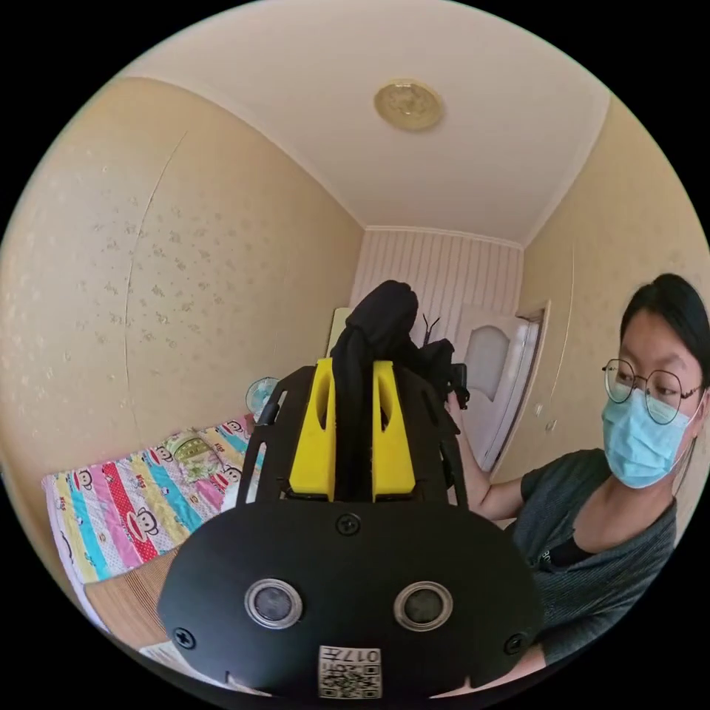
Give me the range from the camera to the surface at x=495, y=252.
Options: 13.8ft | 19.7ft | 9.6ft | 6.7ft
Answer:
6.7ft
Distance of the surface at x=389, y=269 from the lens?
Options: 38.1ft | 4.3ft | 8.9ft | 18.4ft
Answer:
8.9ft
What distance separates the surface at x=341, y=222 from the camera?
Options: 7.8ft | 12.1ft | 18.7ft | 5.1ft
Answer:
7.8ft
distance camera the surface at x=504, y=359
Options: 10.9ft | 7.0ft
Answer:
7.0ft
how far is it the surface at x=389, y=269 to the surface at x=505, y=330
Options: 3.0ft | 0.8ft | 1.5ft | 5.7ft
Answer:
5.7ft
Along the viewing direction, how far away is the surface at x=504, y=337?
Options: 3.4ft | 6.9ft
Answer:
6.9ft
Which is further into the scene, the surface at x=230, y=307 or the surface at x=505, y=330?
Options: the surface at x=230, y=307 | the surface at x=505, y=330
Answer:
the surface at x=505, y=330
